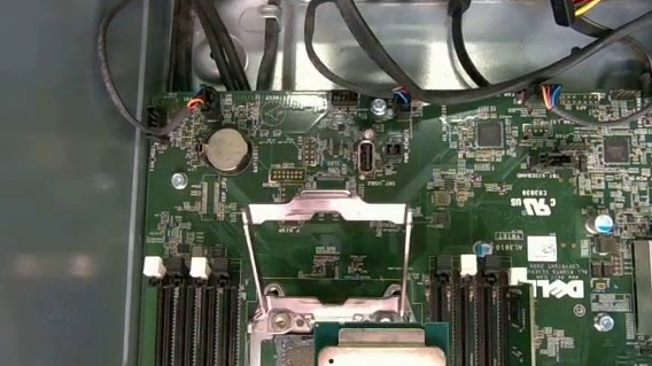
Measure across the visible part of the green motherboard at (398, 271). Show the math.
Real size ≈ 21.0 cm
Edges: (162, 271), (634, 271)
Size in the image = 634 - 162 = 472 px
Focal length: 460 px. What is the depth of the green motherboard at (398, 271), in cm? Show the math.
Distance = focal length * real size / size in the image = 460 * 21.0 / 472 = 20.5 cm
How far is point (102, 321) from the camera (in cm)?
18.5
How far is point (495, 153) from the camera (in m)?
0.211
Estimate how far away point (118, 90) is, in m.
0.197
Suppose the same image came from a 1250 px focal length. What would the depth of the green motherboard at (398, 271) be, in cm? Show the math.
Distance = focal length * real size / size in the image = 1250 * 21.0 / 472 = 55.6 cm
